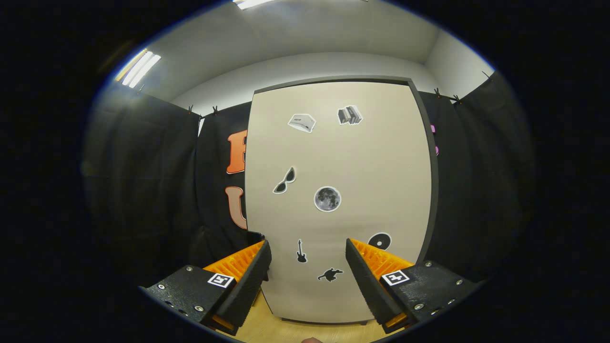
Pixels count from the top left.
### How far is it from the spot seen at (340, 190) over to the point at (379, 169)? Use cm.
~8.1 cm

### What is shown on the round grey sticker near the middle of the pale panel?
The moon

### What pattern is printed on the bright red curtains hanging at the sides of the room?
The curtains are black, not red.

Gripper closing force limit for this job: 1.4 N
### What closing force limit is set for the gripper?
1.4 N

### From this vantage point, how far off is the spot seen at (340, 190)? Use cm.
~26.3 cm

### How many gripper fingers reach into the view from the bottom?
Two

